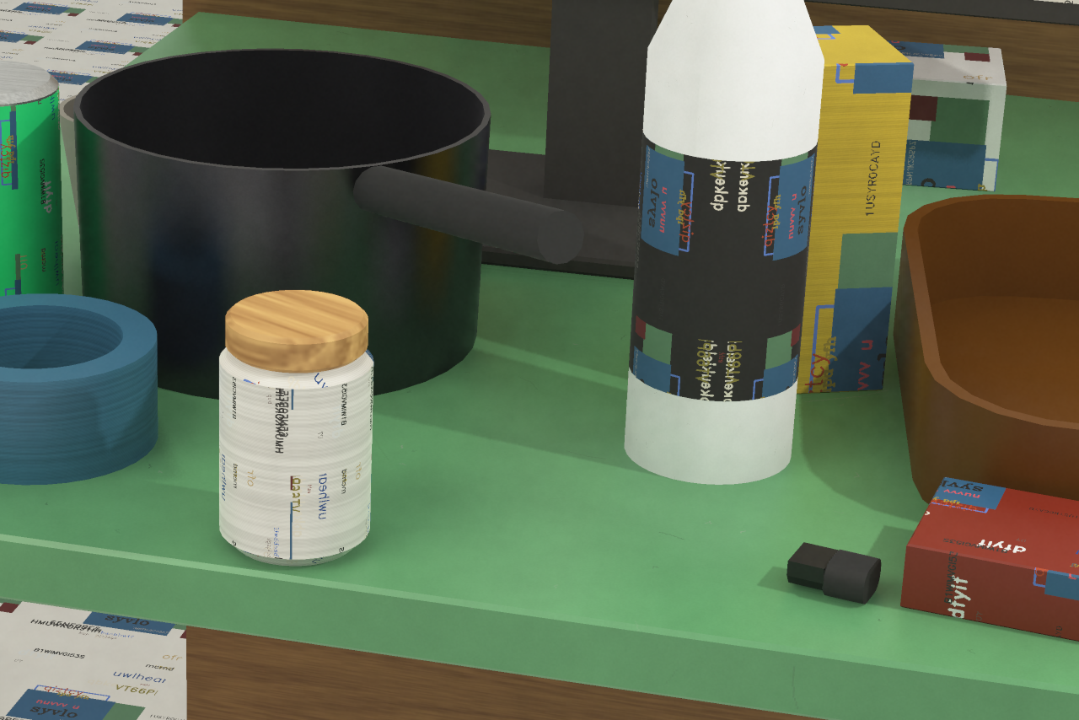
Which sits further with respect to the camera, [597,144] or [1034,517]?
[597,144]

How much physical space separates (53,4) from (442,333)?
421.5 cm

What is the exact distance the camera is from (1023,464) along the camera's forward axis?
1.164 m

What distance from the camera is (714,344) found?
3.925ft

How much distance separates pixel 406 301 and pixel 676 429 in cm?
15.4

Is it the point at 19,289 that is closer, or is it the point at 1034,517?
the point at 1034,517

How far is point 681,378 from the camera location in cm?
120.6

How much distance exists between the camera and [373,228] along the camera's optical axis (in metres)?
1.262

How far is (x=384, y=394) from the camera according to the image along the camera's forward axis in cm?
130.0

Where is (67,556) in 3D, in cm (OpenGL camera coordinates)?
(-19.5, -8.1, -114.0)

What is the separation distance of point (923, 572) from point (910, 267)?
0.254 meters

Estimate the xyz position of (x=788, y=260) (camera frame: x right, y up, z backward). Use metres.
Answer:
(0.108, 0.043, -1.193)

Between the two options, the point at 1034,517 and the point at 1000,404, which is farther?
the point at 1000,404

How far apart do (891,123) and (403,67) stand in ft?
0.880

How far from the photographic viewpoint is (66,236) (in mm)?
1483

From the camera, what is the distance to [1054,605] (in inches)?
43.08

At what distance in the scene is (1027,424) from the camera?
1.157 m
